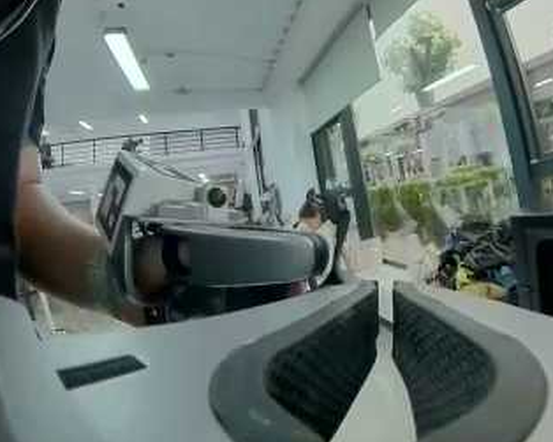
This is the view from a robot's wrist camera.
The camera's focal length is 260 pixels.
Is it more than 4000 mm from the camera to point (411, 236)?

no

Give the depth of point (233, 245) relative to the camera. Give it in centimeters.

approximately 16.2 cm

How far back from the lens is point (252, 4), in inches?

approximately 80.3 in

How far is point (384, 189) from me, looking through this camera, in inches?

approximately 79.3 in

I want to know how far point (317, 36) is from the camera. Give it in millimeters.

approximately 2181 mm

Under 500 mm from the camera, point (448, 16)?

no

